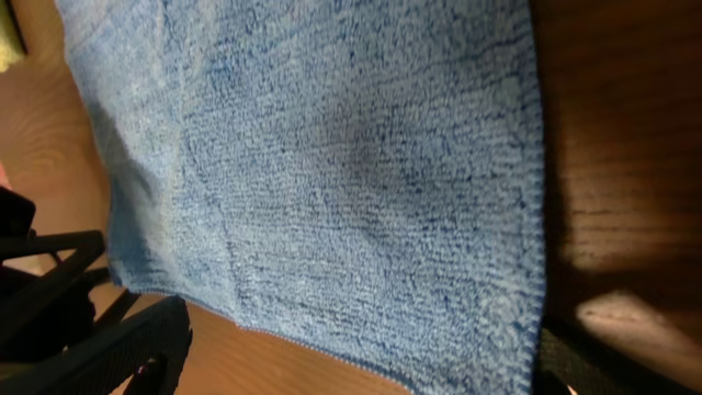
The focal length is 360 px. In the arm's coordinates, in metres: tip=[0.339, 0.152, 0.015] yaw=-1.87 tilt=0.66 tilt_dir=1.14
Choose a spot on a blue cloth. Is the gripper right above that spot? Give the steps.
Blue cloth: at (318, 125)
Spot straight below the gripper: (397, 283)
Gap right in the image ≈ -0.034 m
Gap up in the image ≈ 0.047 m
Image right, in the arm's axes = (cos(yaw), sin(yaw)) = (cos(-1.87), sin(-1.87)) = (-0.295, -0.956)
Image up, in the arm's axes = (-sin(yaw), cos(yaw)) = (0.956, -0.295)
Move = gap right × image right + gap up × image up = -0.034 × (-0.295, -0.956) + 0.047 × (0.956, -0.295) = (0.055, 0.019) m
New position = tip + move = (0.339, 0.152) + (0.055, 0.019) = (0.394, 0.171) m
Length of the move = √(0.055² + 0.019²) = 0.058 m
Lined up (within 0.02 m)? 0.058 ≥ 0.02, so no
